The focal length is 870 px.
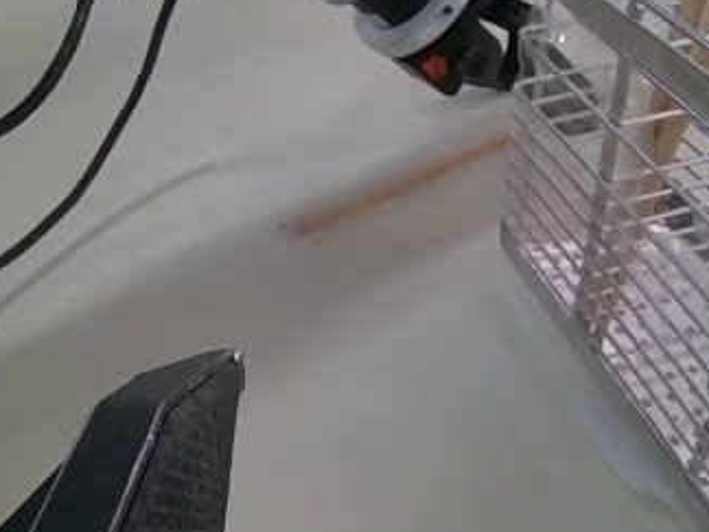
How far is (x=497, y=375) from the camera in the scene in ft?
1.060

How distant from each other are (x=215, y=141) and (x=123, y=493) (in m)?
0.391

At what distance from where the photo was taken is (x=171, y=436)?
75 mm

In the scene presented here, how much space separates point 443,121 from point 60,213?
197 mm

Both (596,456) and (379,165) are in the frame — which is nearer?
(596,456)

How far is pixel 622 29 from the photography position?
0.794ft

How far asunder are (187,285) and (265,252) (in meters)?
0.038

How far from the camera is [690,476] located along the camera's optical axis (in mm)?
274

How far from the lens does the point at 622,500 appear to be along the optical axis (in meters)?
0.280

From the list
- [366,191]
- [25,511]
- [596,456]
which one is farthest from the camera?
[366,191]

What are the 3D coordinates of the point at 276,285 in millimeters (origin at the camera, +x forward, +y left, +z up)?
(364, 33, -9)

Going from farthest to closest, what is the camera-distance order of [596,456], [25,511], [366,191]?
[366,191] > [596,456] > [25,511]

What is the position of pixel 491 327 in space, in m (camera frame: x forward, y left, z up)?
(0.343, -0.054, -0.025)

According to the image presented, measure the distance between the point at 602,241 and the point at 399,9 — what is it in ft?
0.467

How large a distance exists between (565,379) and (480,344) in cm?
3.5

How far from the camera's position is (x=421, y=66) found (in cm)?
39.6

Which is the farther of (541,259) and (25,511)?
(541,259)

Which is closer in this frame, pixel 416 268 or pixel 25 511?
pixel 25 511

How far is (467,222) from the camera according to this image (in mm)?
392

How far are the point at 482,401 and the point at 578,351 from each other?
0.148ft

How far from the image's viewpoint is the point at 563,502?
0.280 m

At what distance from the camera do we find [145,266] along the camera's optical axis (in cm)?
37.4

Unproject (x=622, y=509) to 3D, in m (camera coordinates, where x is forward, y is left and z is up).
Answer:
(0.278, -0.087, -0.079)
